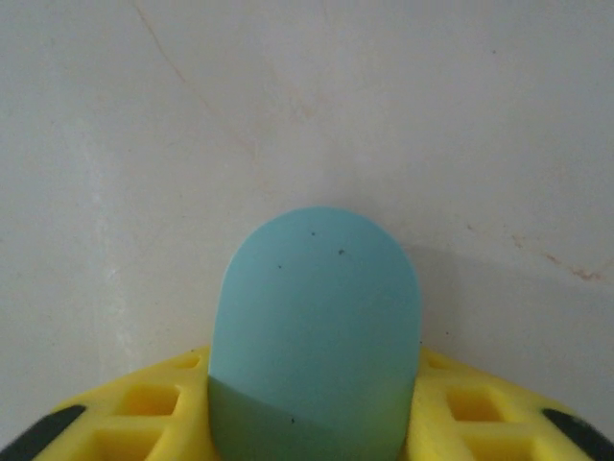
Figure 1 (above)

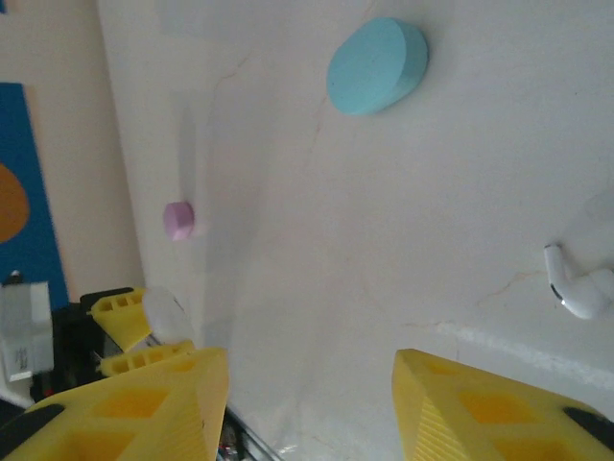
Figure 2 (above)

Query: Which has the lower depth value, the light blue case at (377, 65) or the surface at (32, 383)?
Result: The nearer one is the light blue case at (377, 65).
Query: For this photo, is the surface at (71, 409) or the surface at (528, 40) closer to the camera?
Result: The surface at (71, 409) is closest.
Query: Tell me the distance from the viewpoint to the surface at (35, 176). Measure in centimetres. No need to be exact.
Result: Around 66 cm.
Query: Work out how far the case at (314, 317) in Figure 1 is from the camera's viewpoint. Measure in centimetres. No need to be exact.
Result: Roughly 7 cm.
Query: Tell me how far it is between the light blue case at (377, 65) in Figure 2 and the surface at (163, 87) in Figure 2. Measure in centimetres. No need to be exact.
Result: I'd say 38 cm.
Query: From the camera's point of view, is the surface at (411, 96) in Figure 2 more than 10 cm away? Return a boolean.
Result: True
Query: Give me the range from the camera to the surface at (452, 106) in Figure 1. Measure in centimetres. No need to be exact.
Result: About 9 cm.
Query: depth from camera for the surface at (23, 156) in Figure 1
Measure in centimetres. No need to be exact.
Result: Depth: 10 cm.
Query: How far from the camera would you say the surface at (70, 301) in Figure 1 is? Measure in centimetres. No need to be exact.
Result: 10 cm from the camera.
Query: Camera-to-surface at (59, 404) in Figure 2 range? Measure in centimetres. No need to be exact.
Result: It's about 6 cm away.
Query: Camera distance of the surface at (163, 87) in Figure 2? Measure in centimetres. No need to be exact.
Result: 49 cm or so.
